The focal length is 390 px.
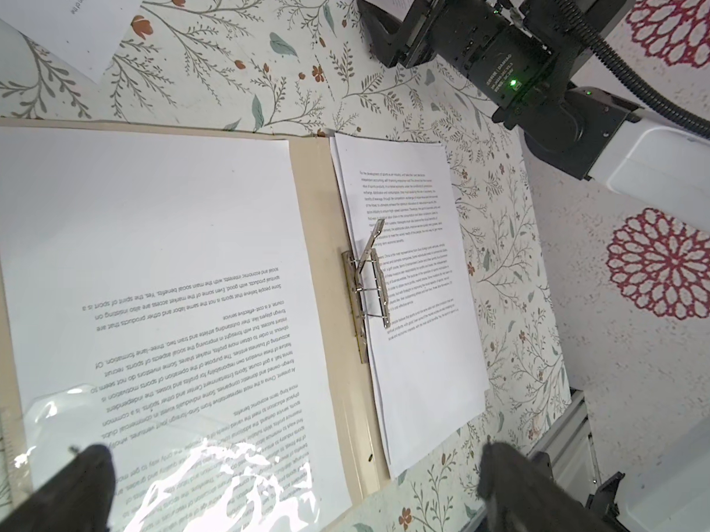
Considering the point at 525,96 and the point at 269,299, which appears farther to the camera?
the point at 525,96

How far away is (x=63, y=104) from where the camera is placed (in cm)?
21.3

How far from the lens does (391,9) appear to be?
1.607 feet

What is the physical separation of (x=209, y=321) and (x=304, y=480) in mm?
144

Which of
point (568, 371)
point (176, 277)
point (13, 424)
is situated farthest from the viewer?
point (568, 371)

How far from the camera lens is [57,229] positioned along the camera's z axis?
20.5cm

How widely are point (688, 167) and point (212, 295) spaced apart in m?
0.363

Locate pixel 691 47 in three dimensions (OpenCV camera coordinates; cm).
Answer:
(49.1, -30.5, 63.3)

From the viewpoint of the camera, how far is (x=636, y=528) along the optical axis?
17.19 inches

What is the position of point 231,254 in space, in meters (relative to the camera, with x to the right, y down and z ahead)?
(-0.096, -0.008, 0.286)

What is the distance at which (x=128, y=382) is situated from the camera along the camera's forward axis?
0.227 m

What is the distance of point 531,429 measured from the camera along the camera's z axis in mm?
623

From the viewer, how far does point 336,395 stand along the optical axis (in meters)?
0.347

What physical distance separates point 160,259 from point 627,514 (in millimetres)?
496

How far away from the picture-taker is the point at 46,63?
208 millimetres

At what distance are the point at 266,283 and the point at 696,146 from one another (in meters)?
0.333

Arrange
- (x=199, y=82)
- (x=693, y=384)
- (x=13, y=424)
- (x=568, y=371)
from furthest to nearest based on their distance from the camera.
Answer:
1. (x=568, y=371)
2. (x=693, y=384)
3. (x=199, y=82)
4. (x=13, y=424)

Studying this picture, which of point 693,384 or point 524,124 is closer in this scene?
point 524,124

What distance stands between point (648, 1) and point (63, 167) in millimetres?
837

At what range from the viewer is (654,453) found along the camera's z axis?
0.738 meters

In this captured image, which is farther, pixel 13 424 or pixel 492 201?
pixel 492 201

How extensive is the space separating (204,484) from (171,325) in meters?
0.101

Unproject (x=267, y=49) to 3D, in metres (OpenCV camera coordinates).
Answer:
(-0.081, -0.183, 0.335)
